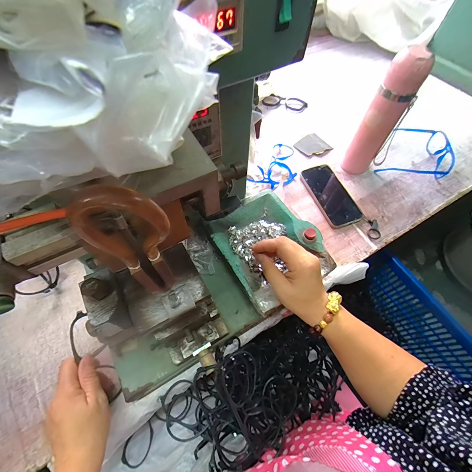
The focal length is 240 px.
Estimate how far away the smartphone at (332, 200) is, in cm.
52.7
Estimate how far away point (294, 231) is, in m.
0.391
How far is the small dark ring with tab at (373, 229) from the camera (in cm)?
49.7
